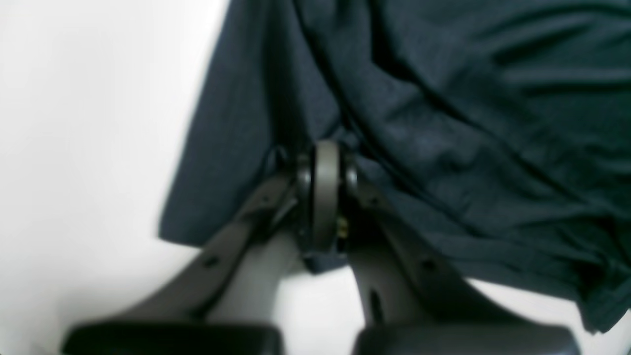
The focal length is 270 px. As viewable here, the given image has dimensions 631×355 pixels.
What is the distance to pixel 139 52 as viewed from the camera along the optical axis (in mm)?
124

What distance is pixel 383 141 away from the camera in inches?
5.99

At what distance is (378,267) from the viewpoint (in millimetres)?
77

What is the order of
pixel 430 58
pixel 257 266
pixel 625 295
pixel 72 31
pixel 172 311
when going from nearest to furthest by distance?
1. pixel 172 311
2. pixel 257 266
3. pixel 72 31
4. pixel 430 58
5. pixel 625 295

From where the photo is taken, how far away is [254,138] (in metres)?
0.14

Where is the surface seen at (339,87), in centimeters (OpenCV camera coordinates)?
(1.0, -5.0, 14.4)

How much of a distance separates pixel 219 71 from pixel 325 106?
56mm

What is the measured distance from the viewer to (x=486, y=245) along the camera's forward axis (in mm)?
185

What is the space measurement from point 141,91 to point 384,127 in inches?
4.90

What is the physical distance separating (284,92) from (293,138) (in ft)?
0.08

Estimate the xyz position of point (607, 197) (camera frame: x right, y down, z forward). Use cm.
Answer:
(21.9, 1.3, 20.0)

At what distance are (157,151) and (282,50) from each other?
0.264 ft

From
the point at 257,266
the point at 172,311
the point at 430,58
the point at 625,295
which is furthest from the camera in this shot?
the point at 625,295

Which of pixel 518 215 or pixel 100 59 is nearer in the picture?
pixel 100 59

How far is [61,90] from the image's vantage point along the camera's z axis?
11.7 centimetres

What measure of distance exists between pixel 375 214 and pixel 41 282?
16.2 cm

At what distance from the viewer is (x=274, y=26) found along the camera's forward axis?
0.445 feet

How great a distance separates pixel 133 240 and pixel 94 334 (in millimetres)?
116

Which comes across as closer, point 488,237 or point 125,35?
point 125,35

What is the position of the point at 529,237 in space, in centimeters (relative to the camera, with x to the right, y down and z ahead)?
(15.1, 4.2, 19.1)

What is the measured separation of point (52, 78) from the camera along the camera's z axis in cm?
11.5

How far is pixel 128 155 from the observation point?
129mm
